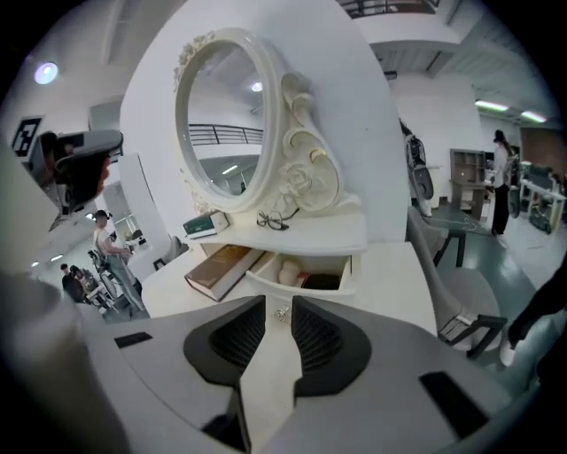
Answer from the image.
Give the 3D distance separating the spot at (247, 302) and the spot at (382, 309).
Straight line: 0.217 m.
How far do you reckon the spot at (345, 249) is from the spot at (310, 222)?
Close to 0.140 m.
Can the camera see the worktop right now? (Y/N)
Y
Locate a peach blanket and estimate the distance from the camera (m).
I can't find the peach blanket in this picture.
